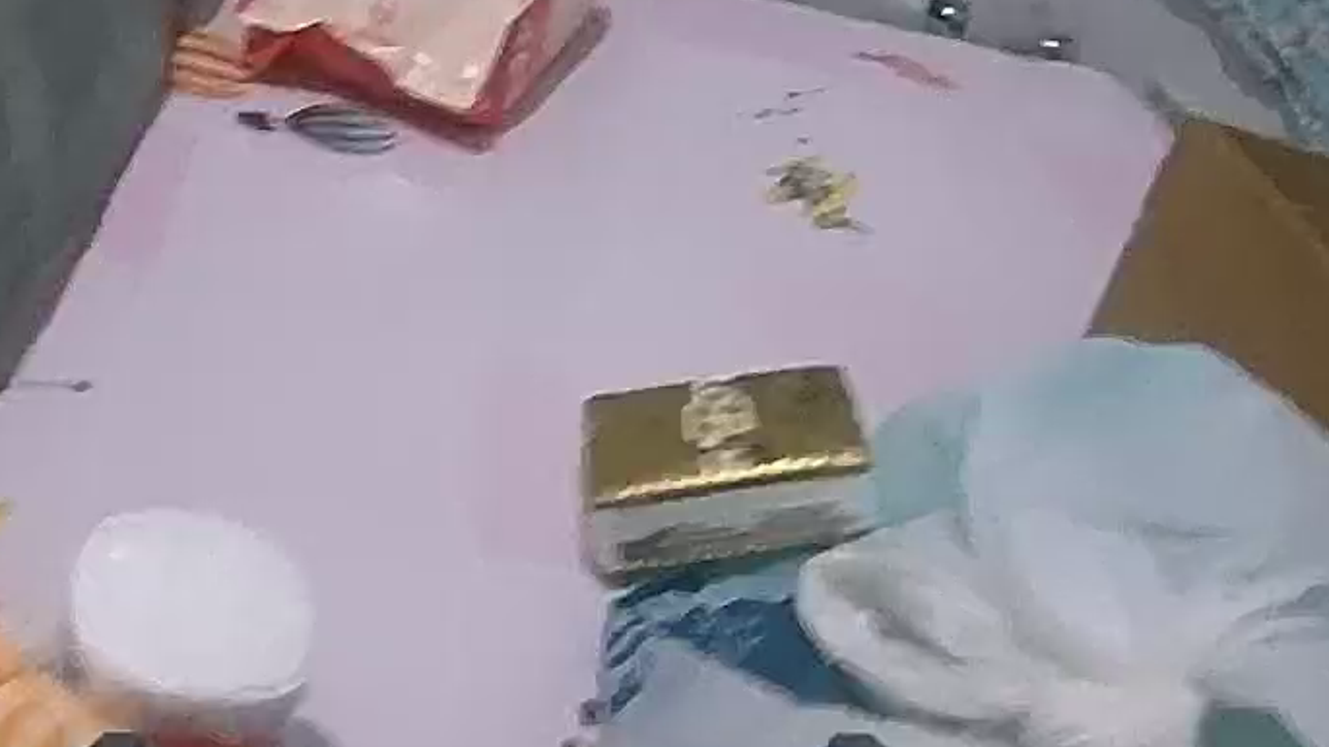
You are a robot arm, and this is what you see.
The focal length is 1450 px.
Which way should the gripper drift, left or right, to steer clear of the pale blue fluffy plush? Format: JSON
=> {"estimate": "left"}
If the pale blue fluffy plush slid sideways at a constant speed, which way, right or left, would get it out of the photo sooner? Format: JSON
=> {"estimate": "right"}
